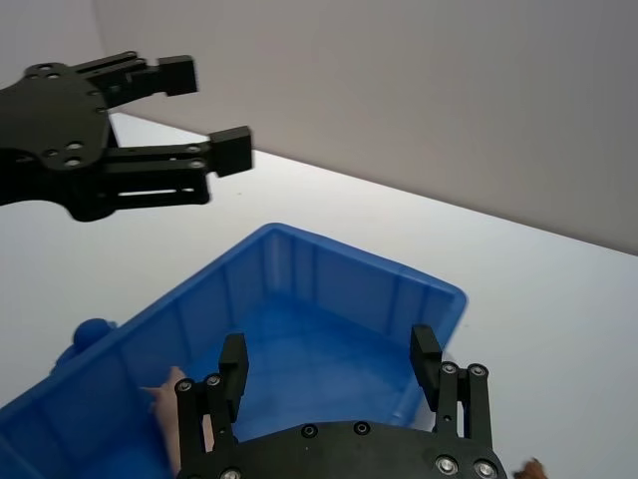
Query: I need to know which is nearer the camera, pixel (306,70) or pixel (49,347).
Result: Pixel (49,347)
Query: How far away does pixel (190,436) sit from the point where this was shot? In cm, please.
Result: Approx. 12.8 cm
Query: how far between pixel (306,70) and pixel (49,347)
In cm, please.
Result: Approx. 45.2 cm
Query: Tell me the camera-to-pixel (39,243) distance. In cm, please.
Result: Approx. 44.3 cm
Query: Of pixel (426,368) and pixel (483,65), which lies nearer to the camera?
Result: Pixel (426,368)
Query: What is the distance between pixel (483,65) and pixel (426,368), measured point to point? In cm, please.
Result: Approx. 40.3 cm
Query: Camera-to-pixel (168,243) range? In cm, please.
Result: Approx. 44.7 cm
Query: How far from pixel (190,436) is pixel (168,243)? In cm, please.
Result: Approx. 34.9 cm
